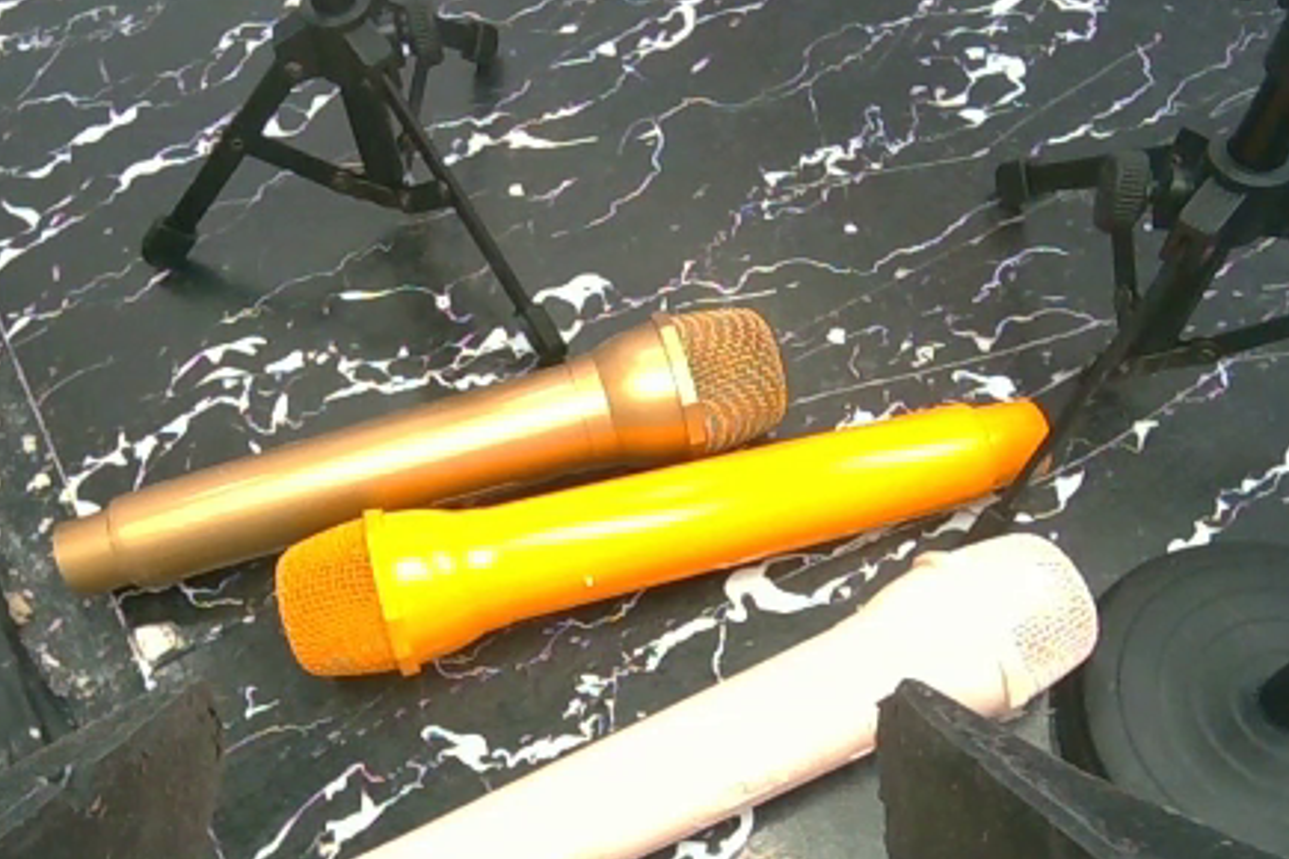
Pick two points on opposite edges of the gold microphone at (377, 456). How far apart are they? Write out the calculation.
Real size: about 23.1 cm
Opposite edges: (55, 534), (779, 361)
Size in the image = sqrt((779 - 55)^2 + (534 - 361)^2) = 744 px
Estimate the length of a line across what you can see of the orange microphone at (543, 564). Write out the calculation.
Real size: about 21.8 cm
Opposite edges: (283, 611), (1006, 481)
Size in the image = sqrt((1006 - 283)^2 + (611 - 481)^2) = 735 px
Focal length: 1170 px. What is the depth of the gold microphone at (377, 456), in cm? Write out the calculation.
Depth = focal length * real size / size in the image = 1170 * 23.1 / 744 = 36.3 cm
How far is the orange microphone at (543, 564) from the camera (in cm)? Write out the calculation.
Depth = focal length * real size / size in the image = 1170 * 21.8 / 735 = 34.7 cm
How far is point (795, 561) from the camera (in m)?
0.364
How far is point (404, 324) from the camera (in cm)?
42.1
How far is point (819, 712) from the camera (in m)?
0.306
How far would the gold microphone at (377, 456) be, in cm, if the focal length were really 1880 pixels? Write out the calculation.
Depth = focal length * real size / size in the image = 1880 * 23.1 / 744 = 58.4 cm
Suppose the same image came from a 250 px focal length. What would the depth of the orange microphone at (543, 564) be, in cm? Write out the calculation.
Depth = focal length * real size / size in the image = 250 * 21.8 / 735 = 7.4 cm
